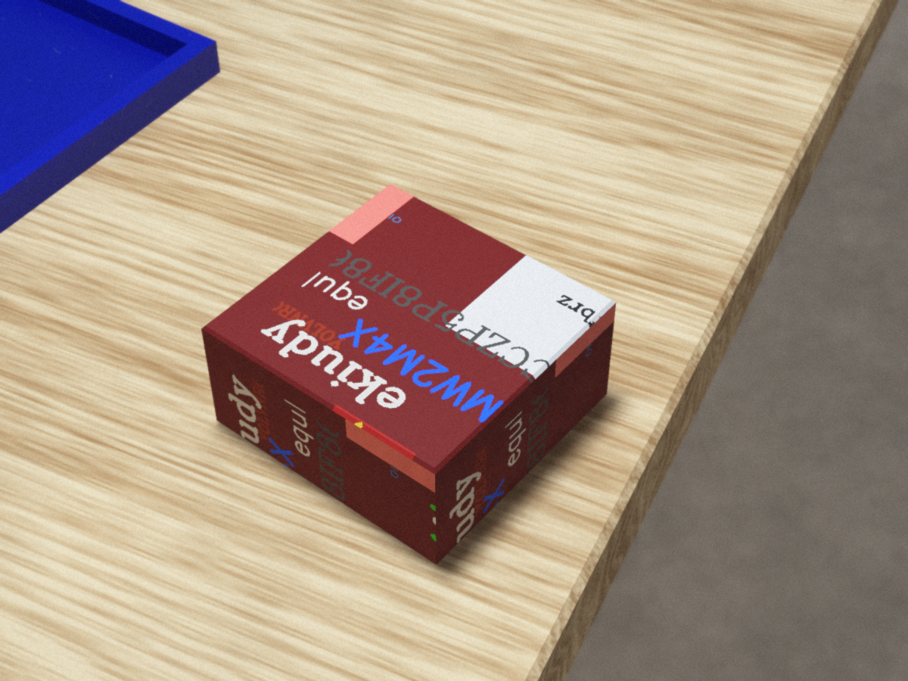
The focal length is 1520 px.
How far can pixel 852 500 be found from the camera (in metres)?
1.326

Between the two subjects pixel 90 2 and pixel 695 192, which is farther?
pixel 90 2

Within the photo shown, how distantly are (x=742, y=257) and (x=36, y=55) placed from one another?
0.742 feet

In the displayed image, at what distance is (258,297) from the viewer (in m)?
0.350

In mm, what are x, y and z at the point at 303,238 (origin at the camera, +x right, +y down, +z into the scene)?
(-41, -28, 414)

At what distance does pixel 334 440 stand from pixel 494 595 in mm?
49

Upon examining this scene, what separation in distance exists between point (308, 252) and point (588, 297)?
68 millimetres

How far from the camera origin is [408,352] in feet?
1.107

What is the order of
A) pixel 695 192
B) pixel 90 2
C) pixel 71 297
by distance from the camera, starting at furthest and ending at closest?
pixel 90 2, pixel 695 192, pixel 71 297

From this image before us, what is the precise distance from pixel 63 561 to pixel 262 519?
0.045 m

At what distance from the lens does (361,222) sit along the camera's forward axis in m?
0.369

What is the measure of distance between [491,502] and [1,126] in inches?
7.86

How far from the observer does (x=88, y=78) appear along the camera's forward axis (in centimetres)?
46.2

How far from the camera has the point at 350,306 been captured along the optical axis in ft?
1.142

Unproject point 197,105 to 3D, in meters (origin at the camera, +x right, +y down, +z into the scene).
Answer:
(-0.077, -0.071, 0.457)

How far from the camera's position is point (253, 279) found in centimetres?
40.3

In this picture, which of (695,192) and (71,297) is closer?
(71,297)

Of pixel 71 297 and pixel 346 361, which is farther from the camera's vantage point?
pixel 71 297

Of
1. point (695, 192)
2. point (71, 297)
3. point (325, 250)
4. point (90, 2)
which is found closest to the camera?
point (325, 250)

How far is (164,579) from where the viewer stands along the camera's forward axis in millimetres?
334

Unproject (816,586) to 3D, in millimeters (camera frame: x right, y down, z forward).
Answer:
(301, 204, 1262)

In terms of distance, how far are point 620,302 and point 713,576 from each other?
0.913 metres

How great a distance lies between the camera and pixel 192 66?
1.497 ft
